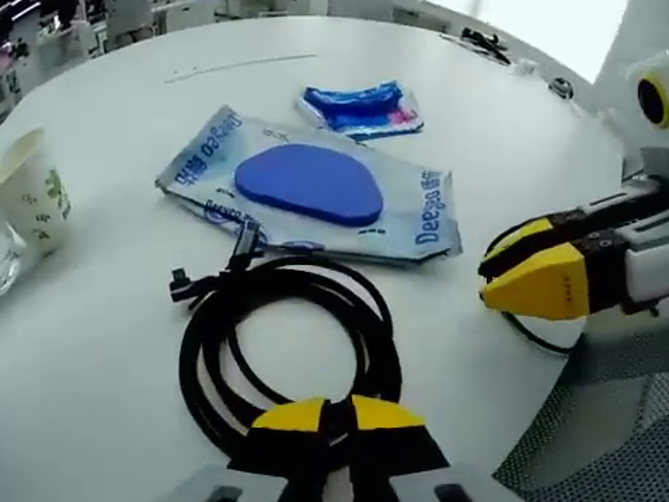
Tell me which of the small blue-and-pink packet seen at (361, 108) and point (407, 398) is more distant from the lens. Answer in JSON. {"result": "small blue-and-pink packet seen at (361, 108)"}
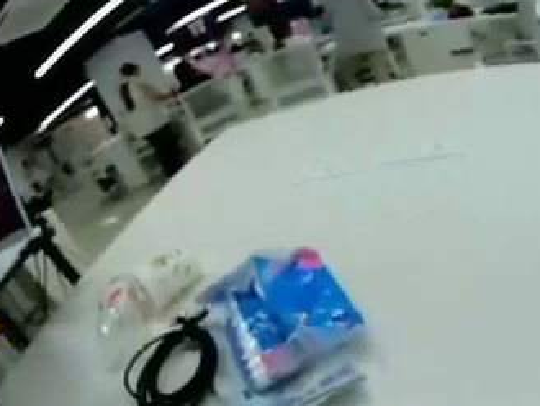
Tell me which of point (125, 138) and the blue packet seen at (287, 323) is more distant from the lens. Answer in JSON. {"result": "point (125, 138)"}
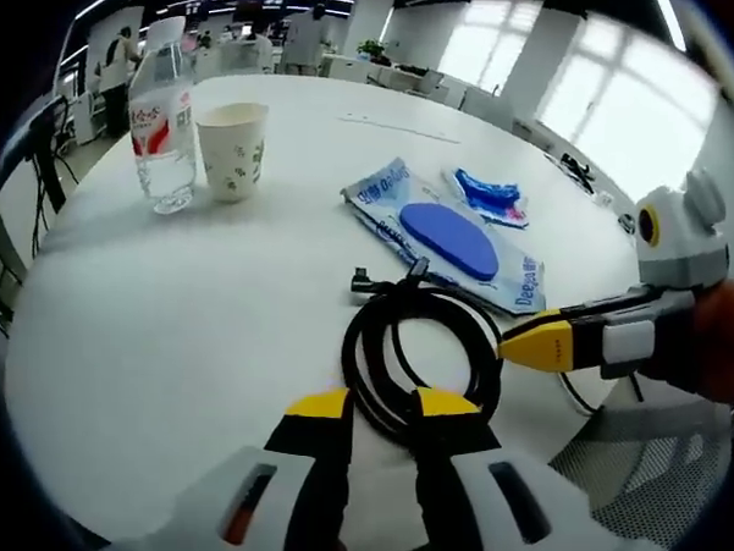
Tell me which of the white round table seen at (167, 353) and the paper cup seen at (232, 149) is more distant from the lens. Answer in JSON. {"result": "paper cup"}
